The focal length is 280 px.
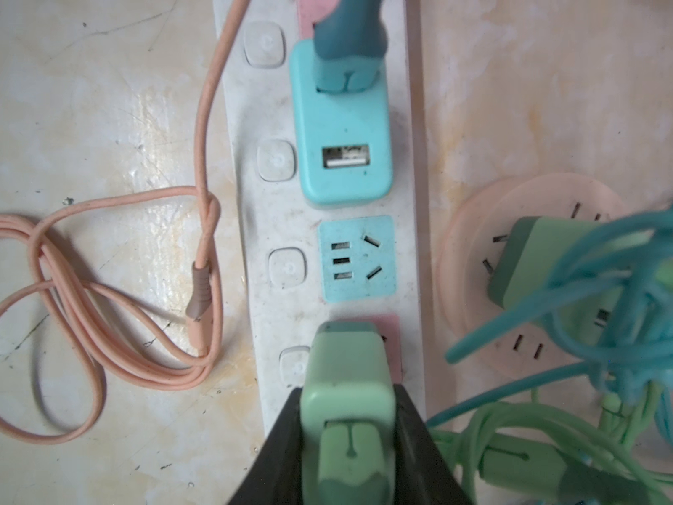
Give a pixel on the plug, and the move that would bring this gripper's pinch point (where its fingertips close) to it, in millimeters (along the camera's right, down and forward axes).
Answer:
[347, 363], offset (0, -16, -11)

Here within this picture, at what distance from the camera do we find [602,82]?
0.501ft

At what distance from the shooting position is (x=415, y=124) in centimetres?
14.8

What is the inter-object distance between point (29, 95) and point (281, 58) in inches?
4.79

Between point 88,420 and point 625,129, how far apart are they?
335 mm

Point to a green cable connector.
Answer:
(349, 450)

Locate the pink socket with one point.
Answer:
(390, 345)

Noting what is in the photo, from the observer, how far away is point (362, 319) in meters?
0.129

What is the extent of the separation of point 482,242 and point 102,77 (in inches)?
7.58

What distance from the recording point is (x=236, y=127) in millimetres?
114

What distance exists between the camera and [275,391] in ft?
0.430

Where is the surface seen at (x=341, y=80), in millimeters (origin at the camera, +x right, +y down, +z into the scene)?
(1, -37, 63)

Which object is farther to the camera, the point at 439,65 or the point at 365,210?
the point at 439,65

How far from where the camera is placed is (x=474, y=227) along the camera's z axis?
0.436 feet

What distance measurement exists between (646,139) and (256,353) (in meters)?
0.248

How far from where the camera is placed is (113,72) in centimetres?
13.4

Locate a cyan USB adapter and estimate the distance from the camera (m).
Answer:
[343, 131], 0.073 m

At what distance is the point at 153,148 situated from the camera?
14.0 cm

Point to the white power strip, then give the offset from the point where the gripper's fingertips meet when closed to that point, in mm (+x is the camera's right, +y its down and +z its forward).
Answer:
[270, 219], offset (-31, -60, 24)

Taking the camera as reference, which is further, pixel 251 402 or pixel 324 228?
pixel 251 402

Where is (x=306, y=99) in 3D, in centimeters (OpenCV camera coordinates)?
(-0.8, -3.7, 7.1)

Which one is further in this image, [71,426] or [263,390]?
[71,426]

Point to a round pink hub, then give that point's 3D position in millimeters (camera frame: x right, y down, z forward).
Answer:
(471,270), at (64, 8, 132)
